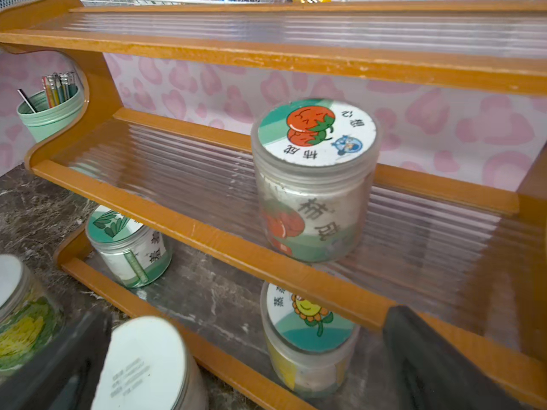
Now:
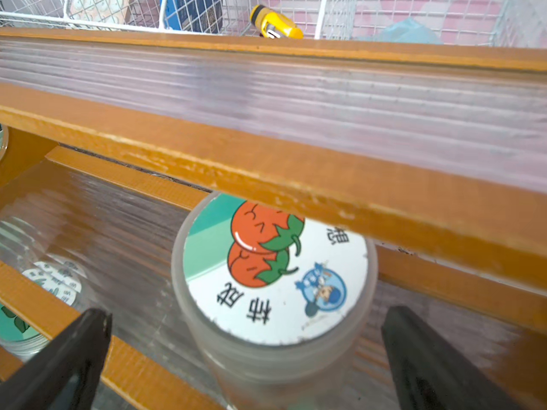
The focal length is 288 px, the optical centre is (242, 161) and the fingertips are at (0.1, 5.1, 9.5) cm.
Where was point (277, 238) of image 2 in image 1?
[318, 126]
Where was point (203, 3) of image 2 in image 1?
out of view
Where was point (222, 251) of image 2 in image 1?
[283, 132]
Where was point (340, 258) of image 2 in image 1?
[358, 132]
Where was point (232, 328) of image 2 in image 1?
[294, 162]
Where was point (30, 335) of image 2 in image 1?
[118, 239]
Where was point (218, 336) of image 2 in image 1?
[286, 165]
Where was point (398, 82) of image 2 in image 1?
[403, 21]
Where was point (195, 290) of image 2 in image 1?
[269, 148]
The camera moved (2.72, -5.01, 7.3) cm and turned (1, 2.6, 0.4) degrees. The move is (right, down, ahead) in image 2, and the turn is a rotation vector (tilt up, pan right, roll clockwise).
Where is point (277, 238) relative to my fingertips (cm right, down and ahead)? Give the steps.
Match in image 1: (318, 126)
Lens distortion: small, but non-square pixels can throw off triangulation
Estimated depth ≈ 12.4 cm
Right of the camera ≈ 1.5 cm
Down from the camera ≈ 3.1 cm
Offset = (right, down, depth) - fingertips = (1.5, 3.1, 12.4) - (0.1, 5.1, 9.5) = (1.4, -2.0, 2.9) cm
Between the fingers? no
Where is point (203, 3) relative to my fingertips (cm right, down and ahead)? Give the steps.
Match in image 1: out of view, so can't triangulate
Estimated depth ≈ 25.3 cm
Right of the camera ≈ -3.4 cm
Down from the camera ≈ -13.0 cm
Offset = (right, down, depth) - fingertips = (-3.4, -13.0, 25.3) - (0.1, 5.1, 9.5) = (-3.5, -18.1, 15.8) cm
Between the fingers? no
